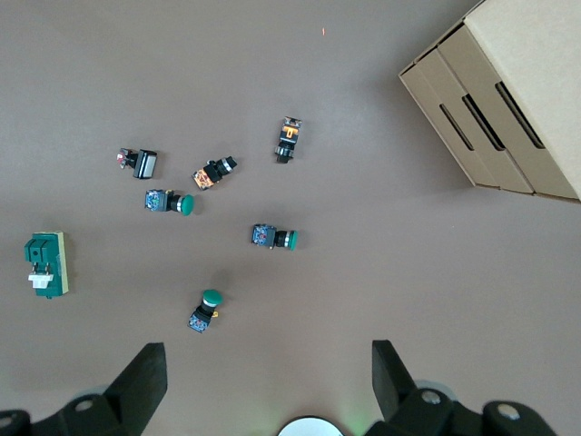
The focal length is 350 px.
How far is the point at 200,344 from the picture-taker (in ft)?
2.294

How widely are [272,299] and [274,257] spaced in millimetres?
84

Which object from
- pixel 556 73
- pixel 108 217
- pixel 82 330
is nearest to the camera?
pixel 556 73

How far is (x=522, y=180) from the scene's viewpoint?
464 mm

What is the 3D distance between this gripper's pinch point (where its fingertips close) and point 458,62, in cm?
40.7

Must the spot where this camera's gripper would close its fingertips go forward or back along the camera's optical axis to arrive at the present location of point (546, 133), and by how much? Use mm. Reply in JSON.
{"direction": "forward", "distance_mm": 208}

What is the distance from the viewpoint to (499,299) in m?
0.669

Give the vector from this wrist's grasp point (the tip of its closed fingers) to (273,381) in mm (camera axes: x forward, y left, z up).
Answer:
(547, 28, -268)

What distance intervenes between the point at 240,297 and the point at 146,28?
0.507m

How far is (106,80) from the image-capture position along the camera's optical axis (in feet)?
2.007

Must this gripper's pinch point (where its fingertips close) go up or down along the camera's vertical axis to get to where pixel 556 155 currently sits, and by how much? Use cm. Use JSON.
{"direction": "up", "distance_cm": 12.8}

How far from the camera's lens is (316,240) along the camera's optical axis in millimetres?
655

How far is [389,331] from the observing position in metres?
0.685

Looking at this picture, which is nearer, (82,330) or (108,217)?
(108,217)

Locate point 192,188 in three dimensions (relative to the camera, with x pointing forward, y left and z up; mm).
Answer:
(642, 182, 57)

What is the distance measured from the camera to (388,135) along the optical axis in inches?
24.36

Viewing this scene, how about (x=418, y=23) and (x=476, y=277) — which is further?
(x=476, y=277)

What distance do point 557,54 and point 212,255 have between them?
574 millimetres

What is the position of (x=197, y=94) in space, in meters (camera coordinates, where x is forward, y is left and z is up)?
(0.613, 0.167, 0.218)

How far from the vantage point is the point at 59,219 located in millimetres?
657

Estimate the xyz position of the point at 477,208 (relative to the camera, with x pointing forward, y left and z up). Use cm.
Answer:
(63.8, -33.7, 2.0)

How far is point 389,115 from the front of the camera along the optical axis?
613 mm

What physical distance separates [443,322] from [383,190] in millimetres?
286

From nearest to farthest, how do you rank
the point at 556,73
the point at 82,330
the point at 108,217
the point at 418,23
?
the point at 556,73 < the point at 418,23 < the point at 108,217 < the point at 82,330

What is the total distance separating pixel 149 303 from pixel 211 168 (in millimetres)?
300

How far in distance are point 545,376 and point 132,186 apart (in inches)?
34.84

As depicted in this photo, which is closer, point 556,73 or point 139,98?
point 556,73
